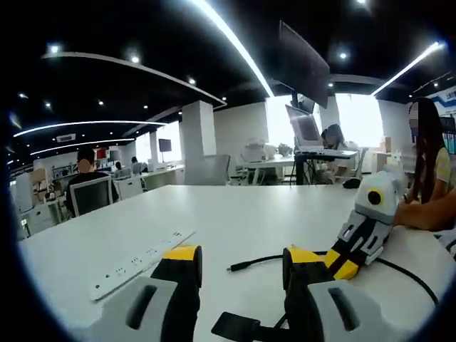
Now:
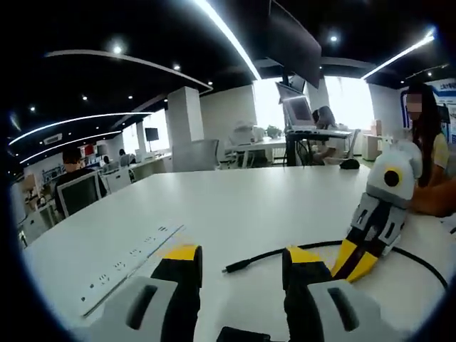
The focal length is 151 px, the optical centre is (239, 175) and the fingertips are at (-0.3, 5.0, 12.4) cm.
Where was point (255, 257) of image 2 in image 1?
[257, 259]
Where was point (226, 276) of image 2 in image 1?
[230, 274]
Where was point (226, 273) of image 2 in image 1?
[231, 272]
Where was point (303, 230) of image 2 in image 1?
[302, 241]
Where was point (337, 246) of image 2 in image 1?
[323, 255]
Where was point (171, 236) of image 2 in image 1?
[184, 240]
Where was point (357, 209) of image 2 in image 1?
[345, 224]
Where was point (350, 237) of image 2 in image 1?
[336, 247]
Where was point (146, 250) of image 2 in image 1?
[161, 250]
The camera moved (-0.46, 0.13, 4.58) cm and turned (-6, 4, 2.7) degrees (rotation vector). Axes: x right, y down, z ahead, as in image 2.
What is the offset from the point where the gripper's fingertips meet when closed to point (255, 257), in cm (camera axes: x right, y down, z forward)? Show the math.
Same point in image 1: (257, 259)
Lens distortion: too large to triangulate
Depth ≈ 17.7 cm
Right of the camera ≈ 2.1 cm
Down from the camera ≈ 10.8 cm
Offset = (right, down, depth) - fingertips = (2.1, 10.8, 17.7) - (-0.3, 5.0, 12.4) = (2.4, 5.8, 5.3) cm
Between the fingers? no
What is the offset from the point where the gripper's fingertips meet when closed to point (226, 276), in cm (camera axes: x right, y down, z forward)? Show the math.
Same point in image 1: (230, 274)
Lens distortion: large, but it has little effect on this depth
Corrected for the turn = (230, 274) rotated by (6, -4, -2.7) degrees = (224, 254)
Disparity in y = 254 - 276 = -22 px
Pixels from centre = 254 - 175 = 79 px
Depth = (focal length * move down - pixels from centre * move ahead) / disparity = (151 * 0.13 - 79 * 4.58) / (-22) = (19.63 - 361.82) / (-22) = -342.19 / (-22) = 15.6 cm
Right of the camera ≈ -1.6 cm
Down from the camera ≈ 12.6 cm
Offset = (right, down, depth) - fingertips = (-1.6, 12.6, 15.6) - (-0.3, 5.0, 12.4) = (-1.3, 7.6, 3.2) cm
Between the fingers? no
